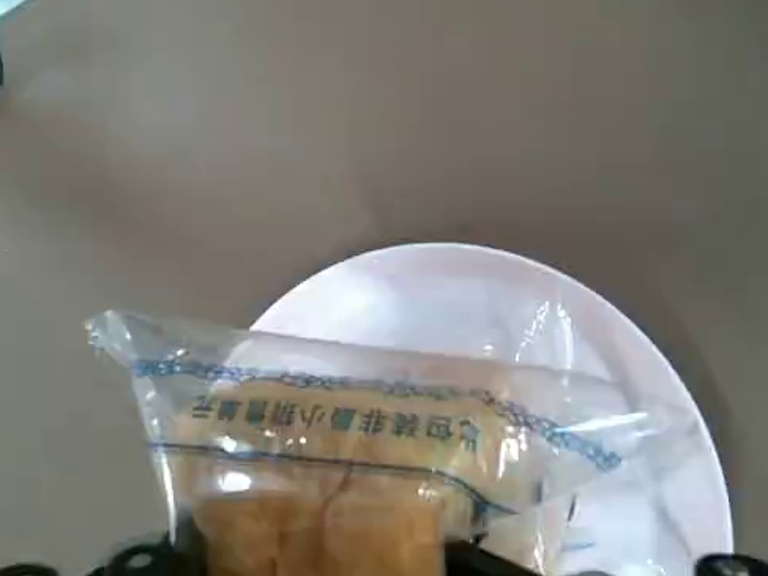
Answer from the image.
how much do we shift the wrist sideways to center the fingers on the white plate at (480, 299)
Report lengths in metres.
Right by 0.046 metres
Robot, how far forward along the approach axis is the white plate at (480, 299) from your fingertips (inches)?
2.4 inches
